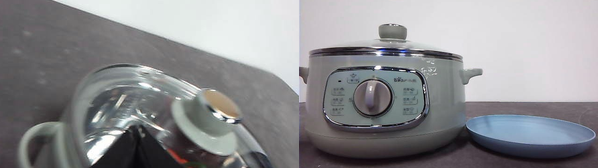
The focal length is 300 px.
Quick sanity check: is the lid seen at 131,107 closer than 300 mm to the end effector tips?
Yes.
